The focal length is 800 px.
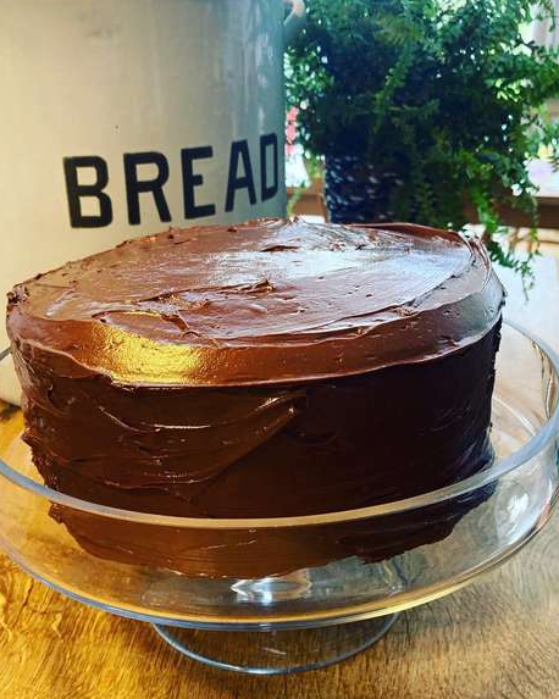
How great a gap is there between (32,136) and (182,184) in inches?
4.7

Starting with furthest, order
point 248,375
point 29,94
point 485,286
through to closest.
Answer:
point 29,94 > point 485,286 > point 248,375

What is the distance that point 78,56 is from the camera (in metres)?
0.58

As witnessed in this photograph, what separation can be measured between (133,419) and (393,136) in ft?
1.77

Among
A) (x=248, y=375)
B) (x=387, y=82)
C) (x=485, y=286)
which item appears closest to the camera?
(x=248, y=375)

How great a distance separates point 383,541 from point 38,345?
0.63ft

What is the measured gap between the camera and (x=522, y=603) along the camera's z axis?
1.59 feet

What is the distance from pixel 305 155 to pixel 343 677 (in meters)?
0.63

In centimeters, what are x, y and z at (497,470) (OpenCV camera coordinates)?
(10, 6, 38)

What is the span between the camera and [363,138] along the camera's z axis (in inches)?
33.4

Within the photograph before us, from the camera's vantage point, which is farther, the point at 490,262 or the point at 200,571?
the point at 490,262

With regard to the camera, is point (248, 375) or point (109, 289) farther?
point (109, 289)

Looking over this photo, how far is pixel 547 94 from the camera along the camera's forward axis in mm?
808

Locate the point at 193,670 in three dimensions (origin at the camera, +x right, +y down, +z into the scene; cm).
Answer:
(-5, 18, 44)

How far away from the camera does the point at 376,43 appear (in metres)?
0.80

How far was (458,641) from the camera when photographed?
1.49 ft

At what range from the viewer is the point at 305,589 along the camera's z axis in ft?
1.27

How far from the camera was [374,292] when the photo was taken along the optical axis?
16.2 inches

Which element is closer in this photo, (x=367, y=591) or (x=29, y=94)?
(x=367, y=591)

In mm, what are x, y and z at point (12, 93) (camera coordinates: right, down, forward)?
(-198, -190, 592)

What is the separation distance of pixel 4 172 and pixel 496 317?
393mm

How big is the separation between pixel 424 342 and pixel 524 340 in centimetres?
22

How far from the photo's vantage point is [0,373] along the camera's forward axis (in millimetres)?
572
